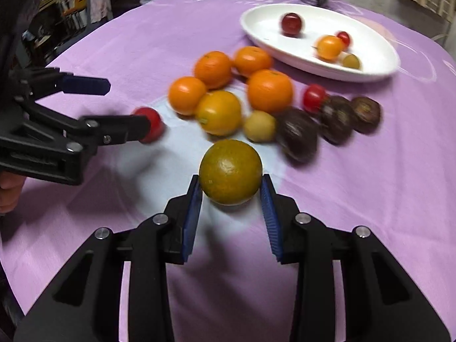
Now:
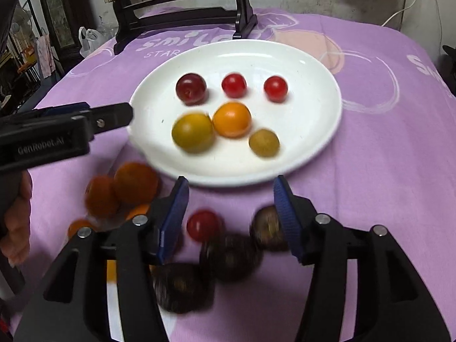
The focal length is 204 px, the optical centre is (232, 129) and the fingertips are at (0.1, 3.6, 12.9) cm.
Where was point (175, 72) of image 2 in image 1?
[273, 15]
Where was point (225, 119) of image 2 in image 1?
[324, 44]
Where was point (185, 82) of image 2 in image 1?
[290, 17]
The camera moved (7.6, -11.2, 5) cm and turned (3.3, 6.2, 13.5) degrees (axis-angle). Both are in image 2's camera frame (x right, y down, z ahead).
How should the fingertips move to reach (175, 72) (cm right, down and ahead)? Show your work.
In image 1: (273, 15)
Lens distortion: too large to triangulate
Depth ≈ 29.5 cm
Right of the camera ≈ -8.8 cm
Down from the camera ≈ -8.7 cm
Offset = (right, down, depth) - fingertips = (-8.8, -8.7, 29.5) - (0.1, 3.6, 12.9) = (-8.9, -12.3, 16.6) cm
Between the fingers? no
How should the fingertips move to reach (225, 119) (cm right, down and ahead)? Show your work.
In image 1: (324, 44)
Lens distortion: too large to triangulate
Depth ≈ 19.3 cm
Right of the camera = (x - centre x) × depth / focal length = (225 - 232) × 19.3 / 204 = -0.7 cm
Down from the camera = (y - centre y) × depth / focal length = (119 - 129) × 19.3 / 204 = -0.9 cm
Offset = (right, down, depth) - fingertips = (-0.7, -0.9, 19.3) - (0.1, 3.6, 12.9) = (-0.8, -4.5, 6.4) cm
Between the fingers? no
